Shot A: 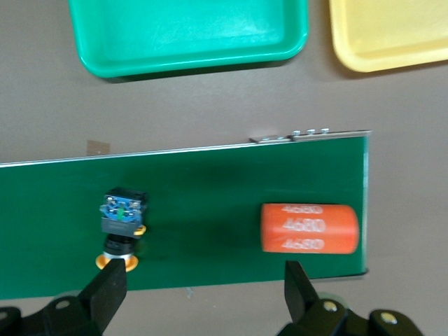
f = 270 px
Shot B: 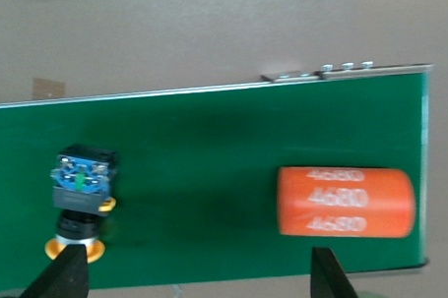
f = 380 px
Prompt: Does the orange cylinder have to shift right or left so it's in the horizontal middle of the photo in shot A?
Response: left

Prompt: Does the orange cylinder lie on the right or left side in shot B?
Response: right

